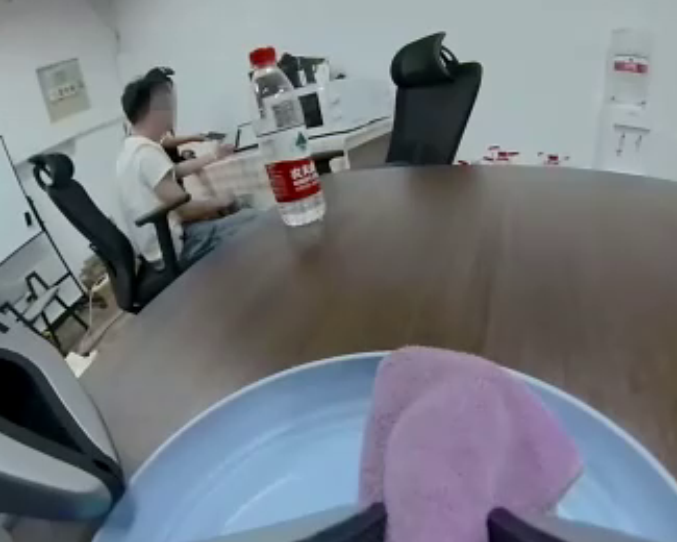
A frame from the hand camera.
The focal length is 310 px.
Operator: How long would a straight line from the pink cloth seen at (459, 455) to the spot at pixel (546, 411) be?
Robot: 42 mm
Operator: Please tell me the depth of the pink cloth seen at (459, 455) as seen from the camera.
Robot: 87 mm
Operator: The spot at pixel (182, 540) and the spot at pixel (230, 522): distance?
Robot: 26 mm
